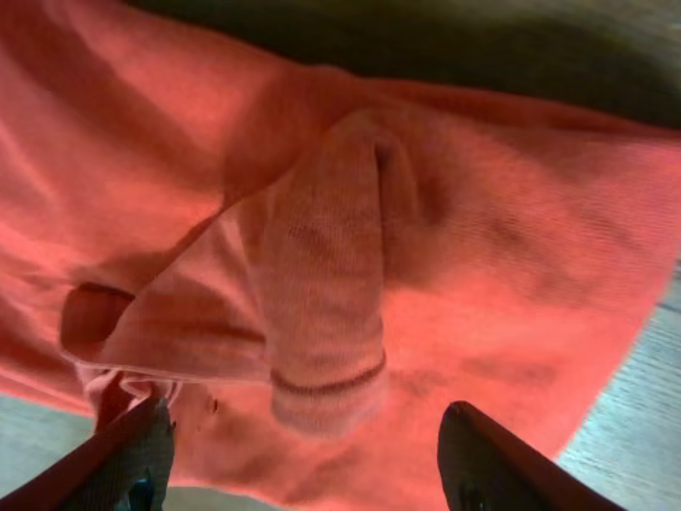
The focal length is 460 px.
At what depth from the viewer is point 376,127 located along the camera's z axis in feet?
0.361

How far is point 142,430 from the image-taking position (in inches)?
3.00

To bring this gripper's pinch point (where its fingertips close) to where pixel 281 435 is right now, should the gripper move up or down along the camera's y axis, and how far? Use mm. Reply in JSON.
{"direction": "down", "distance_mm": 37}

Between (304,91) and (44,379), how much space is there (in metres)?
0.147

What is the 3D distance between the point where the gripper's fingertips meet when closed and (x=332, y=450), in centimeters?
10.2

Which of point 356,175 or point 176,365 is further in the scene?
point 176,365

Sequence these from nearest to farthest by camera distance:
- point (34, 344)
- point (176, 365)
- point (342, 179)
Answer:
point (342, 179)
point (176, 365)
point (34, 344)

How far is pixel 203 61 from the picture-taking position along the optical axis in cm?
11.3

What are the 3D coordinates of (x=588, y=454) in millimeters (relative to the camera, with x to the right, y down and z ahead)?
(98, 79, 190)

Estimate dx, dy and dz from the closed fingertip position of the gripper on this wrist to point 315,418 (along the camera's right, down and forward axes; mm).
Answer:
(1, 7, 22)

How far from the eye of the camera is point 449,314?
0.414ft

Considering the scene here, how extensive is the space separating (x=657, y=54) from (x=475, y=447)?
0.109 metres

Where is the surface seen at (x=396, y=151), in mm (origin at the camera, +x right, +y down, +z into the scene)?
(13, -25, 111)

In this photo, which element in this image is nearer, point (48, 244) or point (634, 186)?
point (634, 186)

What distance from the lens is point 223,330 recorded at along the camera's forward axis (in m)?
0.135

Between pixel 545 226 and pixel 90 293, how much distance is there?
0.140 meters

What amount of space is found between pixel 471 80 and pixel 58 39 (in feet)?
0.356

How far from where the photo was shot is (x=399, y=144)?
0.365ft

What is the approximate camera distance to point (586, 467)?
194 millimetres

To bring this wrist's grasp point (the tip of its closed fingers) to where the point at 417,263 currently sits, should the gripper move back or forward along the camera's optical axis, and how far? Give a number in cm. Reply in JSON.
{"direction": "forward", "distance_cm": 2.3}

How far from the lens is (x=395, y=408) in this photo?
0.548 feet

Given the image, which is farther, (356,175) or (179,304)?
(179,304)

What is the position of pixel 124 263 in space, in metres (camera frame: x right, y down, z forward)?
(-0.069, 0.002, 0.141)

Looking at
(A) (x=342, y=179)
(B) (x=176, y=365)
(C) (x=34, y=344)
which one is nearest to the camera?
(A) (x=342, y=179)

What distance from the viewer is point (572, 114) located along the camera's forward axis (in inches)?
4.76

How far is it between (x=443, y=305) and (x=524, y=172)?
3.9cm
